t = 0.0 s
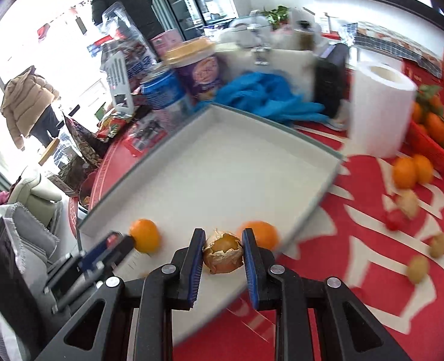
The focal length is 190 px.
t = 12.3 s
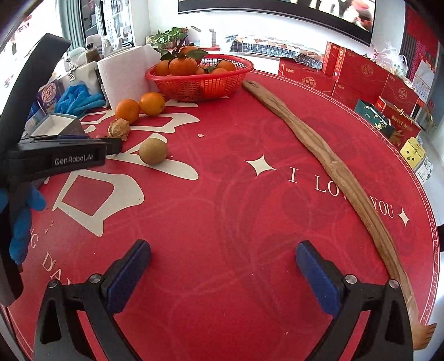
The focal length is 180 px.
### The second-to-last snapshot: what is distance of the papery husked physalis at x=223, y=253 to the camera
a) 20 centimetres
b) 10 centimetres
b

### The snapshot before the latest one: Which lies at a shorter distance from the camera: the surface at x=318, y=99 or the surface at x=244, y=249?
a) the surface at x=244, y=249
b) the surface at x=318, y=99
a

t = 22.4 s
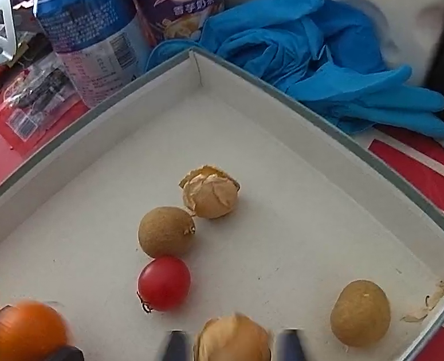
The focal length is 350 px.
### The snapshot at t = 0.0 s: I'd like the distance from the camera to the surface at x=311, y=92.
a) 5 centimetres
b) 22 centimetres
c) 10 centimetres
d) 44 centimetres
b

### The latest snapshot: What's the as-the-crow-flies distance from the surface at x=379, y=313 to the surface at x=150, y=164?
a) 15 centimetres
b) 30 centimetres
a

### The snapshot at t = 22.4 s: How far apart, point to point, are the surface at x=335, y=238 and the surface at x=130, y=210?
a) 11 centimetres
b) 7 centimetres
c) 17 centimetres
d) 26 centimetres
a

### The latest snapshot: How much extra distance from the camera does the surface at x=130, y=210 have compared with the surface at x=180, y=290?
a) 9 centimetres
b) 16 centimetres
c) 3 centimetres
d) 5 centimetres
d

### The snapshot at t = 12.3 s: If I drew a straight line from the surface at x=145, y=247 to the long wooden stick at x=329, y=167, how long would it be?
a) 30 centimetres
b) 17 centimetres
b

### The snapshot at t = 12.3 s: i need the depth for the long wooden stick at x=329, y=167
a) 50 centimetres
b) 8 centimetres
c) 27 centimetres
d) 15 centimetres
d

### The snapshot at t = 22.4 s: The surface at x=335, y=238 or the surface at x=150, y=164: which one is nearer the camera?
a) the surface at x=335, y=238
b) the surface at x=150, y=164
a

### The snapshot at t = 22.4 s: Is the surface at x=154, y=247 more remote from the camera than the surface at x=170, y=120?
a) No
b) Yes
a

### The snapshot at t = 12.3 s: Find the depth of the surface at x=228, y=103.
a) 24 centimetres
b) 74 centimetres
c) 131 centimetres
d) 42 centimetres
a

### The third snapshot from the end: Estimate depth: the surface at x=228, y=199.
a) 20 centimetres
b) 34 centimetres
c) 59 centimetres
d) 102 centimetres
a

